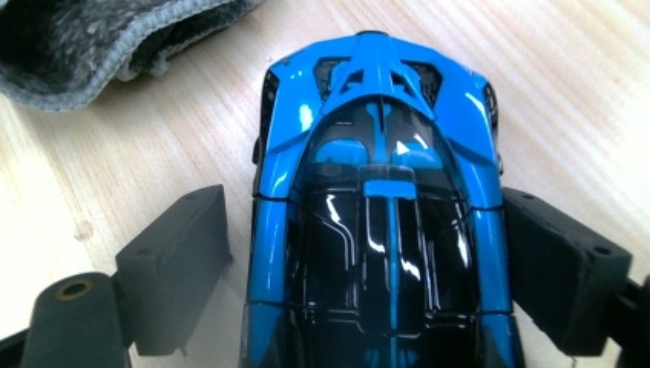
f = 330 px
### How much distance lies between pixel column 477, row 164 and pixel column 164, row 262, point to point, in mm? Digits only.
73

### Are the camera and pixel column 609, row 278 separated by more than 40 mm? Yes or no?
yes

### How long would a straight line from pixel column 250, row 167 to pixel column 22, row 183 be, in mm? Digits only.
76

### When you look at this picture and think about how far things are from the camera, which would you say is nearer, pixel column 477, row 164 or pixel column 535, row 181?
pixel column 477, row 164

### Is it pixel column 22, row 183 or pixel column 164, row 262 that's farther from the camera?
pixel column 22, row 183

